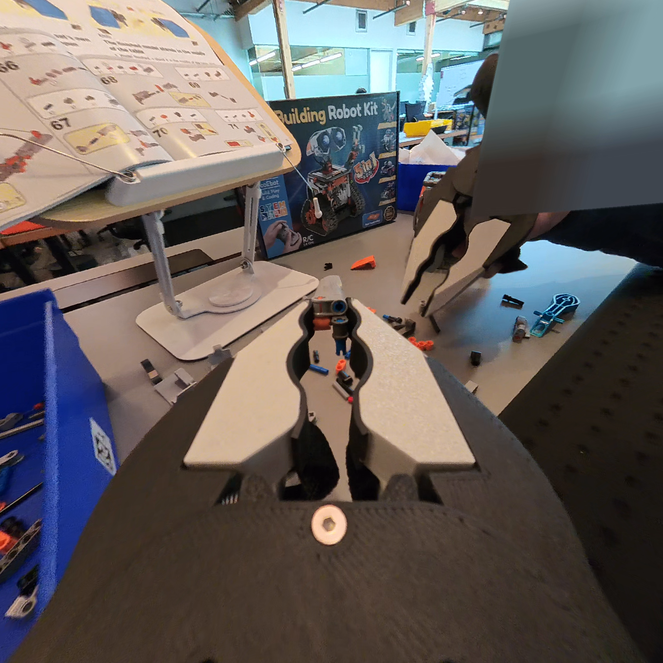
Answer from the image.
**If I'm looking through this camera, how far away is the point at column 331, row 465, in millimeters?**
196 mm.

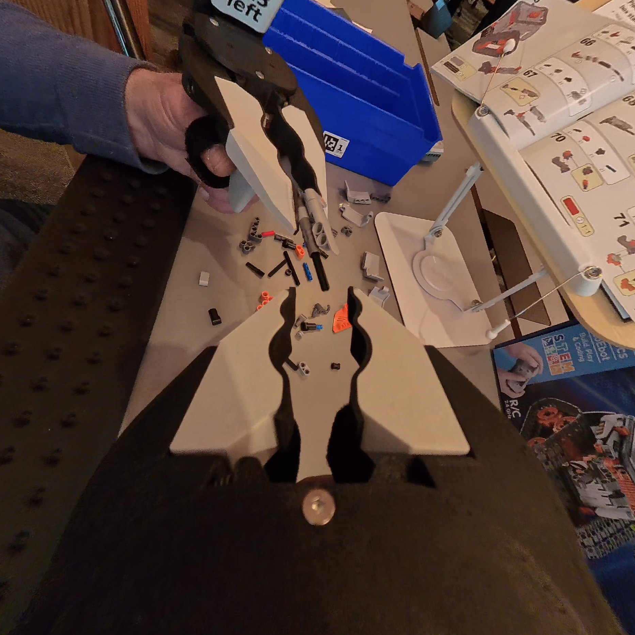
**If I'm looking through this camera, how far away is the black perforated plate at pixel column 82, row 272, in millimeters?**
227 mm.

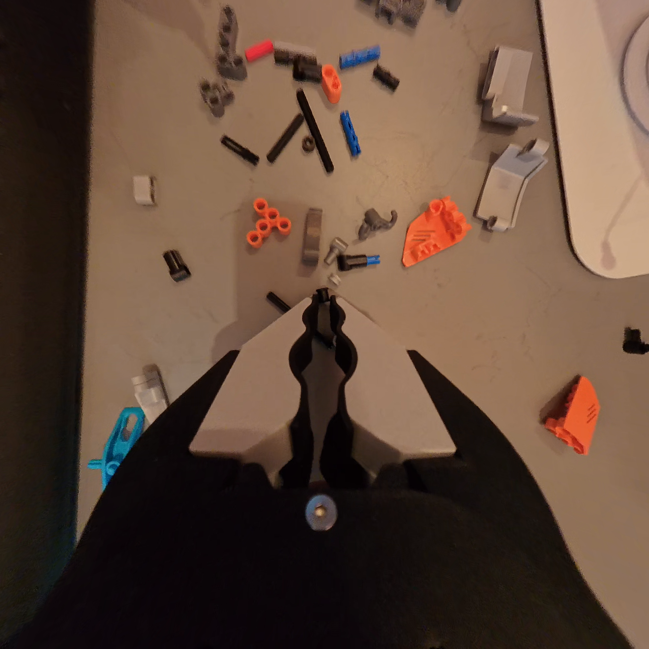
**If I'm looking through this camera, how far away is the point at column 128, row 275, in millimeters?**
151 mm.

